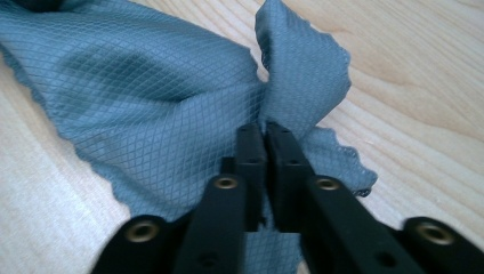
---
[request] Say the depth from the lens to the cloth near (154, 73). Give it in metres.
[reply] 0.094 m
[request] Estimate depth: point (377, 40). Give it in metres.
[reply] 0.158 m
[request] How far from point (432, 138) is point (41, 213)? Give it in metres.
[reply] 0.194 m
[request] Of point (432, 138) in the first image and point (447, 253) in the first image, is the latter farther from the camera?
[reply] Nope
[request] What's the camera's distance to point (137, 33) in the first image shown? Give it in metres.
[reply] 0.094 m
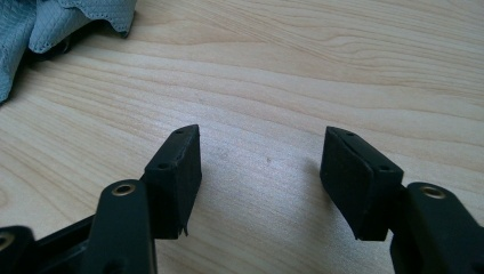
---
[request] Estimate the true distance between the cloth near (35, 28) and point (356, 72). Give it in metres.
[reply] 0.173 m
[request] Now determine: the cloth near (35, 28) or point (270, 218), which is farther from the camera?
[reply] The cloth near (35, 28)
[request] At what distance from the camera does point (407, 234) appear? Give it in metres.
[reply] 0.060 m
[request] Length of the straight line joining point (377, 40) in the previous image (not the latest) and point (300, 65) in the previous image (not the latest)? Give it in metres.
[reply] 0.091 m
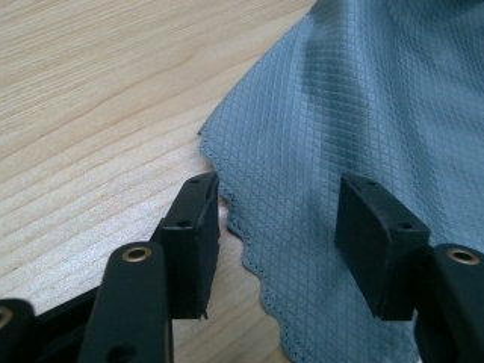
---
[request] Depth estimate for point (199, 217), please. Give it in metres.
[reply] 0.073 m
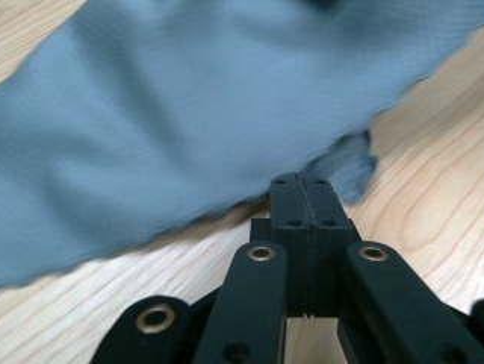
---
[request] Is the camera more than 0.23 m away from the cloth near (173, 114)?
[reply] Nope
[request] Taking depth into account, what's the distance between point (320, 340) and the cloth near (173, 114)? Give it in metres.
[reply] 0.092 m
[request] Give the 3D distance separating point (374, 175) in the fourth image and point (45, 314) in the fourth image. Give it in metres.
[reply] 0.118 m
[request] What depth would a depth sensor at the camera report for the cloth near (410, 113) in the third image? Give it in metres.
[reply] 0.130 m
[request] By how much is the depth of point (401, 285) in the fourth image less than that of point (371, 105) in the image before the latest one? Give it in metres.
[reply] 0.048 m
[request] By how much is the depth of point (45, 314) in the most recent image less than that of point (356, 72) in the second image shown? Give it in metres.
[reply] 0.032 m
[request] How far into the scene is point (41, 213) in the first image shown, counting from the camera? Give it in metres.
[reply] 0.105 m
